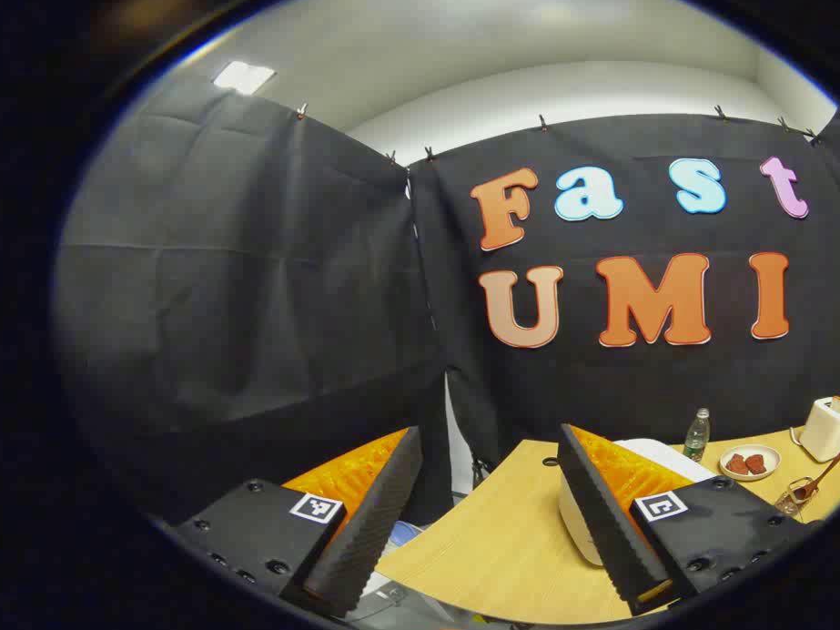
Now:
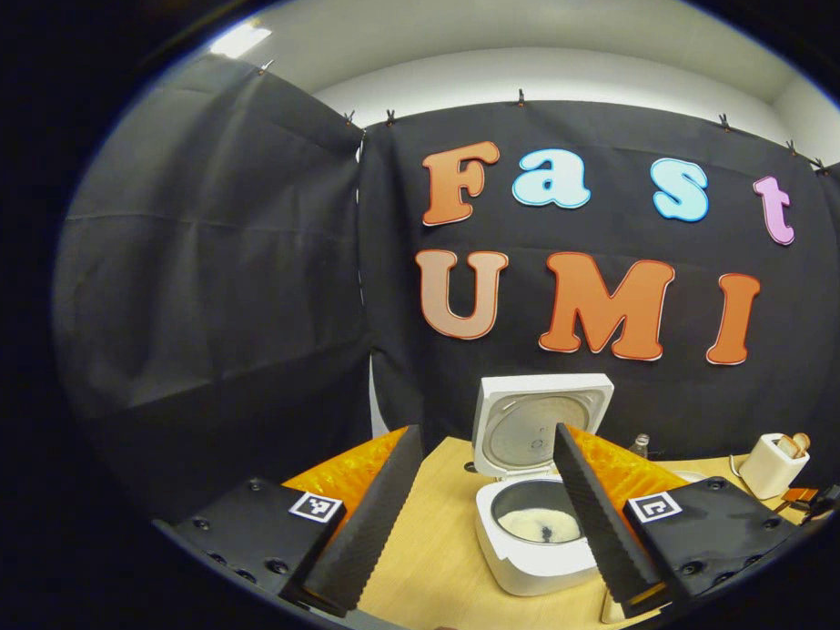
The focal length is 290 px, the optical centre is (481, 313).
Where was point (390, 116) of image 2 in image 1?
[429, 152]
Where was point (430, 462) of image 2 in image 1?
[510, 461]
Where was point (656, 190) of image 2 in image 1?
[678, 190]
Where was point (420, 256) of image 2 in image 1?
[482, 278]
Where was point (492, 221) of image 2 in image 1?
[543, 239]
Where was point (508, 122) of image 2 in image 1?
[538, 148]
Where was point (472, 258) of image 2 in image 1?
[530, 274]
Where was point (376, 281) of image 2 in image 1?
[446, 304]
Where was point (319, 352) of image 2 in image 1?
[402, 369]
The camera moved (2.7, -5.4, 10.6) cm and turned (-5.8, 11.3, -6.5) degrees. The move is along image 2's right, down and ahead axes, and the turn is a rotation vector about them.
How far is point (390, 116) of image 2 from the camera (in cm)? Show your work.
Match in image 1: (429, 152)
Lens distortion: too large to triangulate
Estimated depth ≈ 95.0 cm
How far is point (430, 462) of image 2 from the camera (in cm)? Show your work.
Match in image 1: (510, 461)
Lens distortion: too large to triangulate
Estimated depth ≈ 74.0 cm
